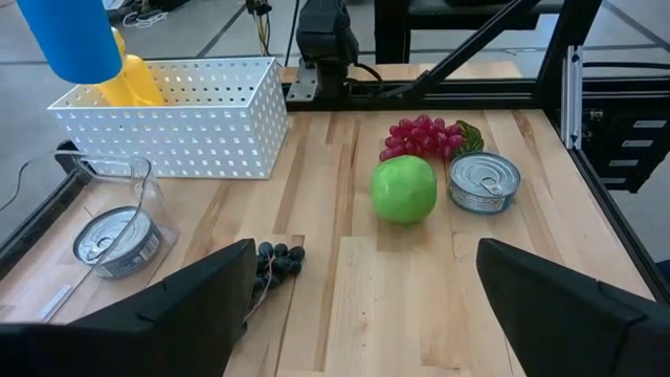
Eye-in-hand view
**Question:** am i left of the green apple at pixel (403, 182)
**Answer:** yes

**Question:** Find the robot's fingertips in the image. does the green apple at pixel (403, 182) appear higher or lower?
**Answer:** The green apple at pixel (403, 182) is higher in the image.

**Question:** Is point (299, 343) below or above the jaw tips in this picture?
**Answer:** In the picture, point (299, 343) is below the jaw tips.

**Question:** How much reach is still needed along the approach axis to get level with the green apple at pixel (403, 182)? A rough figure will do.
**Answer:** Close to 10 in.

